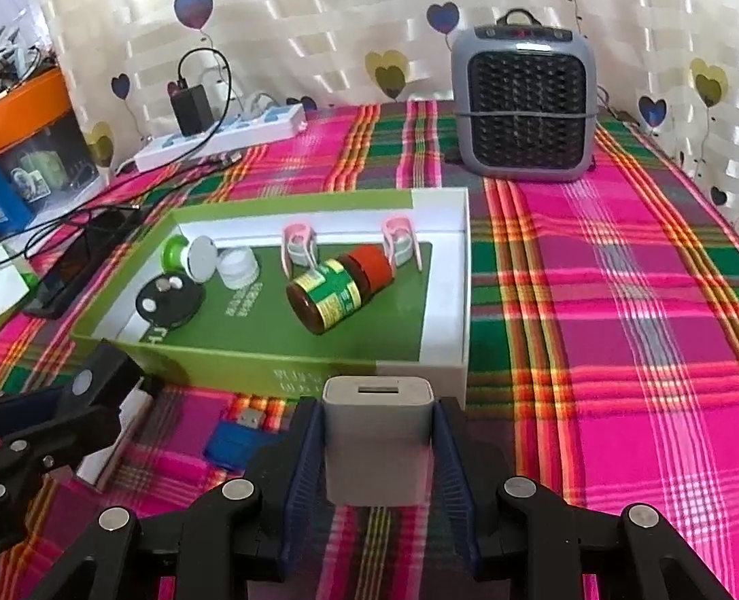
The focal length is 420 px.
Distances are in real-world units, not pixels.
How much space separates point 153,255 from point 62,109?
41.1 cm

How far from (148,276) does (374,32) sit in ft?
1.385

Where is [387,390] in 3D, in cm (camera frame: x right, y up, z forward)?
(0.5, -2.7, 12.4)

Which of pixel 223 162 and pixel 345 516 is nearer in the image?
pixel 345 516

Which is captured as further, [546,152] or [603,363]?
[546,152]

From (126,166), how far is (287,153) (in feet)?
1.060

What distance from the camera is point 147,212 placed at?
40.9 centimetres

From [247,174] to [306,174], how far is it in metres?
0.078

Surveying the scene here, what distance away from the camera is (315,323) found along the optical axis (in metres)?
0.221

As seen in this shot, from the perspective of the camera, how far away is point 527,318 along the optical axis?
221 millimetres

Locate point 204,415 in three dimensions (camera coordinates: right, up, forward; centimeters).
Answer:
(-8.8, -6.2, 20.6)

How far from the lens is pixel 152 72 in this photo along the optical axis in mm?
533

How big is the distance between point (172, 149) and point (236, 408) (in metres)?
0.447

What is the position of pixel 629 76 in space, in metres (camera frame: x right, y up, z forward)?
(0.347, 0.301, 0.423)

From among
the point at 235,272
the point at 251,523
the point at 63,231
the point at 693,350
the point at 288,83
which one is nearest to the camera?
the point at 251,523

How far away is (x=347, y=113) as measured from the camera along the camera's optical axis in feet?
1.747

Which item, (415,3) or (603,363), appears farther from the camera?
(415,3)

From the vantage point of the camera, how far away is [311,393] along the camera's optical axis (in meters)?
0.196

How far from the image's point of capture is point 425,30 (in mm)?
463

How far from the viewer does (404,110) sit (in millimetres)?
510

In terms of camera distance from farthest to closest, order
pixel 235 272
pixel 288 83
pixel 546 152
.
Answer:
pixel 288 83, pixel 546 152, pixel 235 272

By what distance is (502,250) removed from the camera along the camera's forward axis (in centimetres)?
26.7

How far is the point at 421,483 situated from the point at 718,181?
71.8 cm
